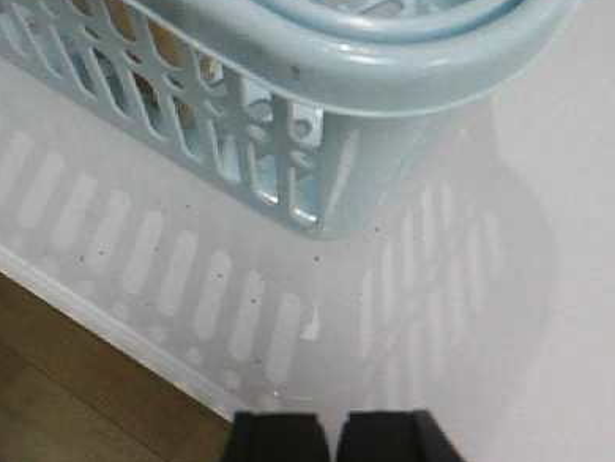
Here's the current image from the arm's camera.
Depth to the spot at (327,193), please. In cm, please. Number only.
30.7
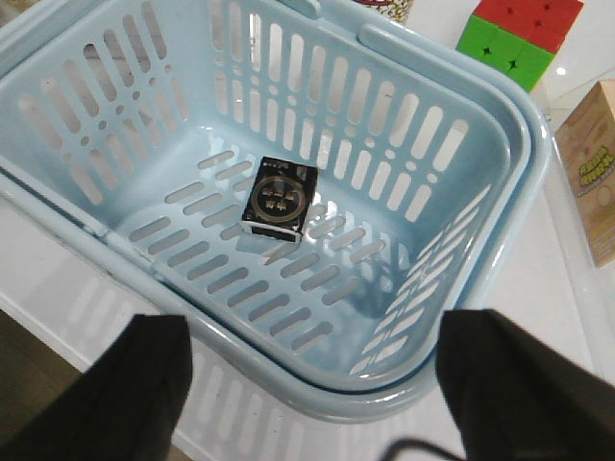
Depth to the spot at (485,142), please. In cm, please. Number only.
30.6
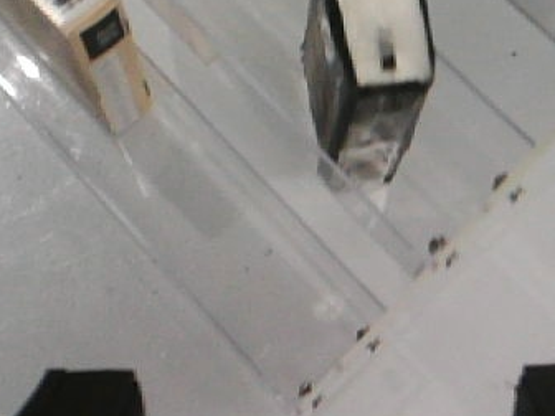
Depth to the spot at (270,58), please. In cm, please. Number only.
37.5
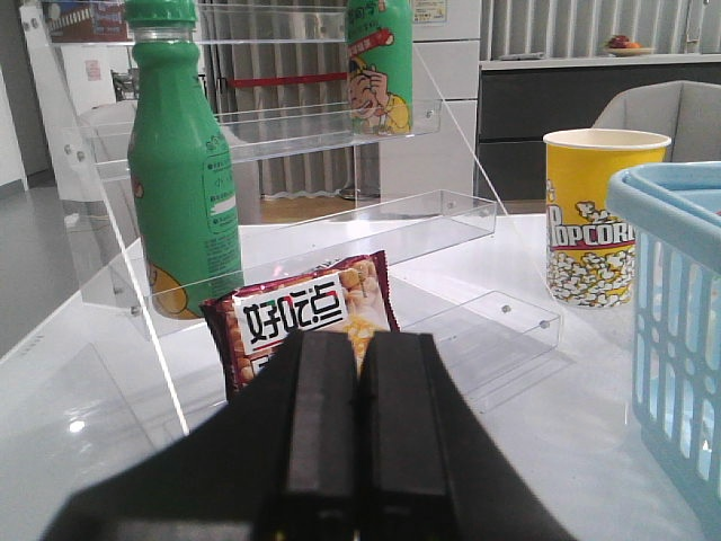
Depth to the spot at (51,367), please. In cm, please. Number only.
52.2
